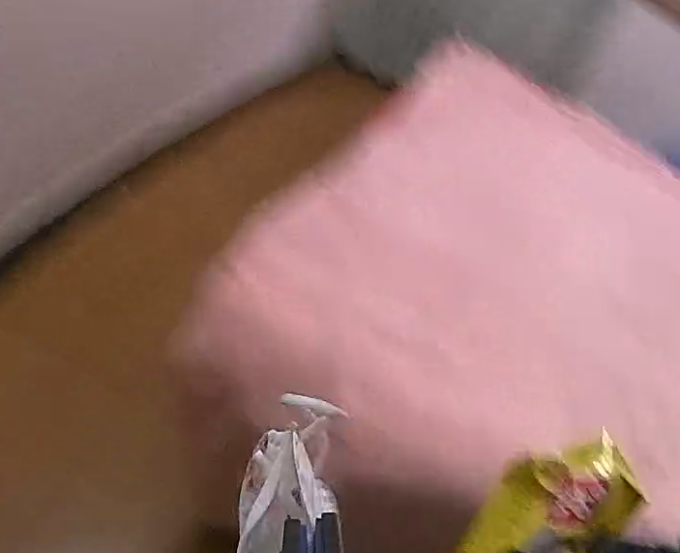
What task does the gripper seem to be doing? It seems to be picking up or moving litter such as plastic packaging, though the photo doesn't make the goal certain.
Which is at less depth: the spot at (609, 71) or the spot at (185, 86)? spot at (185, 86)
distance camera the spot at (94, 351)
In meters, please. 0.99
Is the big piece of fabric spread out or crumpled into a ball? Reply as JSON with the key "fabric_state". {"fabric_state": "spread out"}
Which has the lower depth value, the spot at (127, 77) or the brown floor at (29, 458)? brown floor at (29, 458)
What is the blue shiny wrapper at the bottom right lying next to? The shiny wrapper at the bottom right is yellow, not blue, and it is next to the pink cloth.
